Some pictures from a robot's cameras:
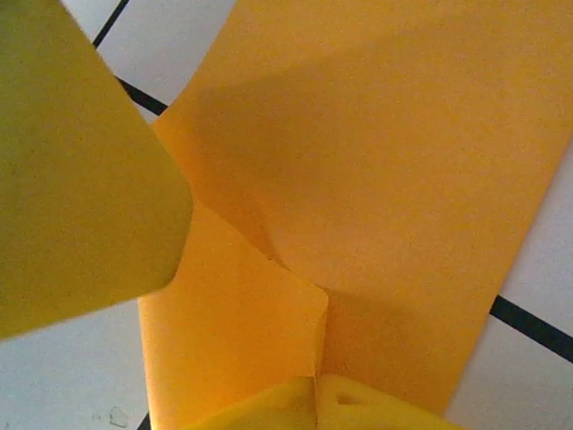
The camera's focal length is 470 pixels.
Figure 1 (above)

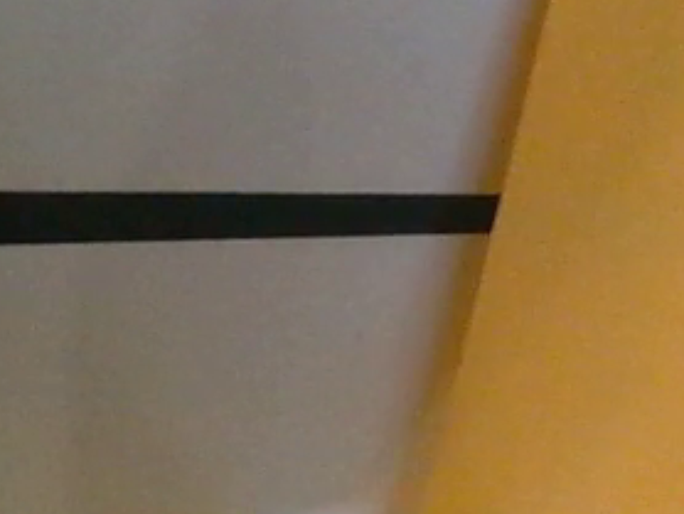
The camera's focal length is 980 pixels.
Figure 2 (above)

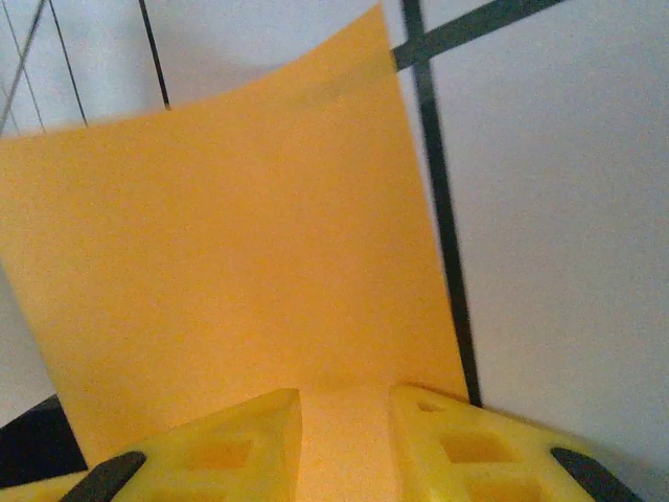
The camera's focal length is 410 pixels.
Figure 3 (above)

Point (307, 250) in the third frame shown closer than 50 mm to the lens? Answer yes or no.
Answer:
No
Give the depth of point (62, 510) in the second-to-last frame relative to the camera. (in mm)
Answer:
81 mm
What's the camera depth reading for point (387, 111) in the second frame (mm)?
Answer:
84 mm
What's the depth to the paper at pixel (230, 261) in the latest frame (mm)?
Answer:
124 mm
